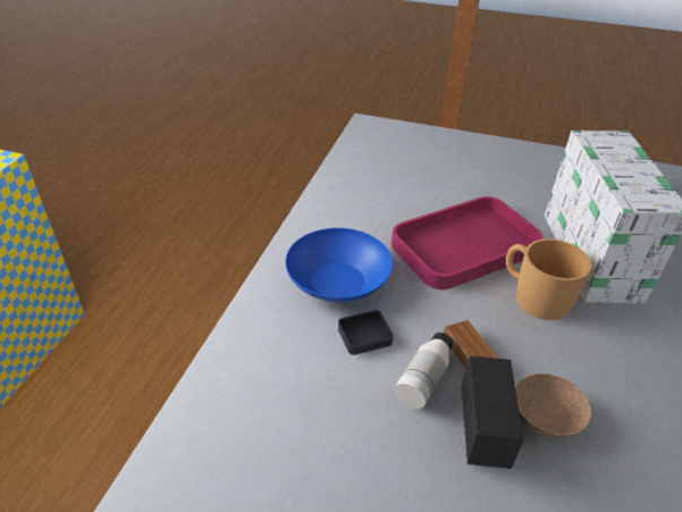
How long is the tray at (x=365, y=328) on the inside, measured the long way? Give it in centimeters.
6
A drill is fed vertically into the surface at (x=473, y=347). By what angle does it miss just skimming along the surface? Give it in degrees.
90
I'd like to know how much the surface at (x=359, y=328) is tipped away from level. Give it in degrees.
1
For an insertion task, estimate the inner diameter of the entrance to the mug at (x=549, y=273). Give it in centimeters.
9
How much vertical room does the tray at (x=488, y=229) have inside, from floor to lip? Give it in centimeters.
2
